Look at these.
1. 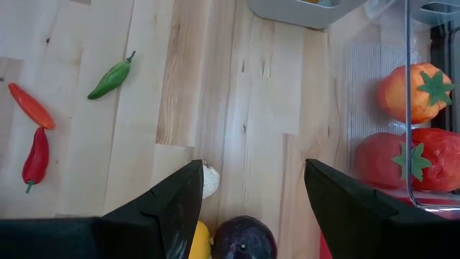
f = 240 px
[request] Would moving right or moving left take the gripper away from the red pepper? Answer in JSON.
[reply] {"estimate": "right"}
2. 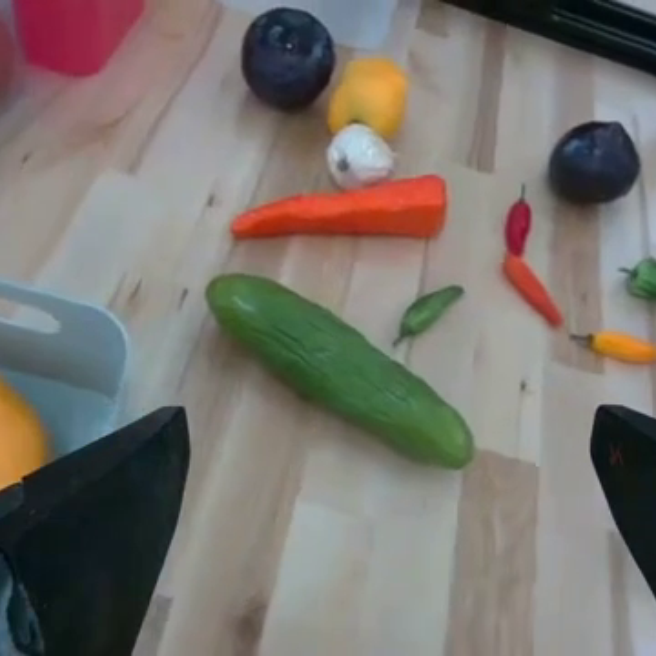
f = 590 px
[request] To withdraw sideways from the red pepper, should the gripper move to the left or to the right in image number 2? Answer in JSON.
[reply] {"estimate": "left"}
